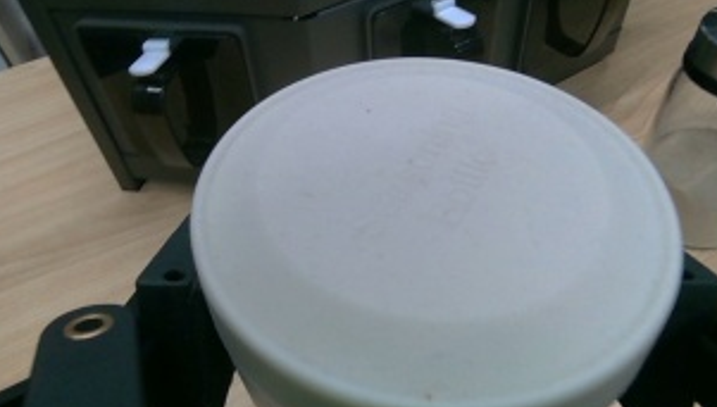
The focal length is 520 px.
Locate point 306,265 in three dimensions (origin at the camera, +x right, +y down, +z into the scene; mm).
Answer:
(-7, 8, 66)

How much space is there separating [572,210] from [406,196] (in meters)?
0.023

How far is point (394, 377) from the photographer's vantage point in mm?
56

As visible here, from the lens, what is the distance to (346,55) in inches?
9.16

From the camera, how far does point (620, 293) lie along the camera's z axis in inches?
2.46

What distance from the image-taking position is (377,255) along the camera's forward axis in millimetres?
66

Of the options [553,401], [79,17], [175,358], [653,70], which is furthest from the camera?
[653,70]

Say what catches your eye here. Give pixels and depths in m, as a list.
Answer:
- white-lidded jar (437, 253): 0.067 m

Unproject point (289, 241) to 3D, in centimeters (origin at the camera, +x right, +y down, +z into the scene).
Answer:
(-0.9, 0.5, 6.8)

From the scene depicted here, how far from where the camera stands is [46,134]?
36.3 cm

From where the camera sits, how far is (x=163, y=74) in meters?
0.219

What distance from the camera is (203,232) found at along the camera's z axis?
0.069 meters

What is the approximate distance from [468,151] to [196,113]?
195 millimetres

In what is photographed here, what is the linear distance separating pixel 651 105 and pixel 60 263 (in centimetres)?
36.0

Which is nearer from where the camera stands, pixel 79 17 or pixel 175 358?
pixel 175 358

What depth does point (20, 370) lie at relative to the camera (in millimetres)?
229

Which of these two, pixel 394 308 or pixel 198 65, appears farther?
pixel 198 65
